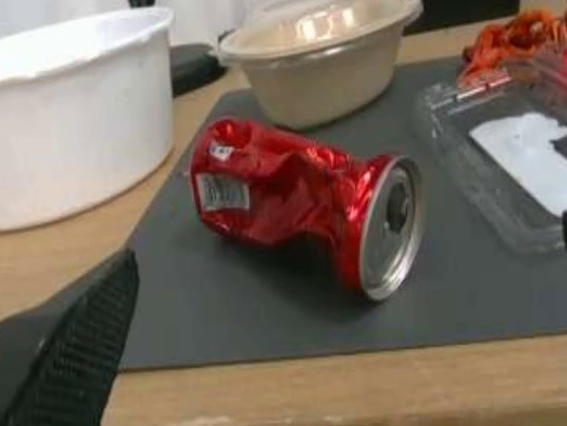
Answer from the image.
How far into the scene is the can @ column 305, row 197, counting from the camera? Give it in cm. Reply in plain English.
Relative to the camera, the can @ column 305, row 197 sits at a depth of 24.8 cm.
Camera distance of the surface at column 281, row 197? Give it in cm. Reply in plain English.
The surface at column 281, row 197 sits 26.2 cm from the camera.
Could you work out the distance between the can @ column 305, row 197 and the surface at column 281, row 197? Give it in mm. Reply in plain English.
The surface at column 281, row 197 lies at a distance from the can @ column 305, row 197 of about 18 mm.
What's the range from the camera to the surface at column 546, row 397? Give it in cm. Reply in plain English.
The surface at column 546, row 397 lies at roughly 17.6 cm from the camera.
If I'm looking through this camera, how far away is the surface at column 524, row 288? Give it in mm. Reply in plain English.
The surface at column 524, row 288 lies at roughly 225 mm from the camera.
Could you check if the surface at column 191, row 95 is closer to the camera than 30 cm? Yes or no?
No
